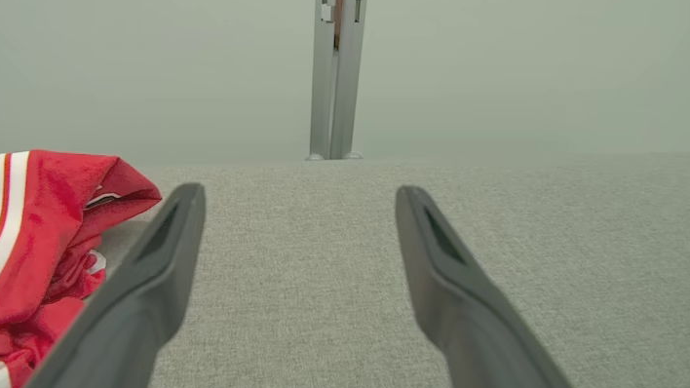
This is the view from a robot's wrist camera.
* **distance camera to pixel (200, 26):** 68.9 centimetres
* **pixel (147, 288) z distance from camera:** 7.4 centimetres
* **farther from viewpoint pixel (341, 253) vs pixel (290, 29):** pixel (290, 29)
